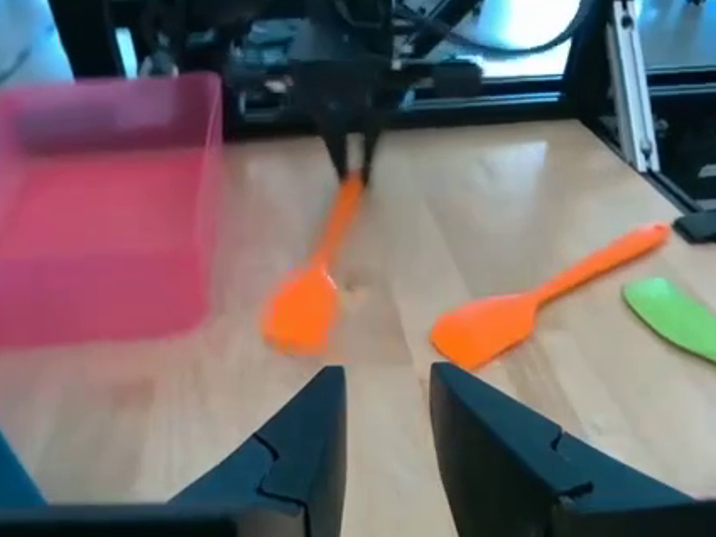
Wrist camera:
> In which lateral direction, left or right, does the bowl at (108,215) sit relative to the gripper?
Left
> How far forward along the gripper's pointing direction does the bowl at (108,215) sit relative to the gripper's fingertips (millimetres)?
314mm
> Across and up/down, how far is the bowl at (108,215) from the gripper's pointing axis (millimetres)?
Left: 182mm, down: 35mm
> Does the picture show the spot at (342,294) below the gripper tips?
No
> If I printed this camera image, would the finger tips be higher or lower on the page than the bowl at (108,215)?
Lower
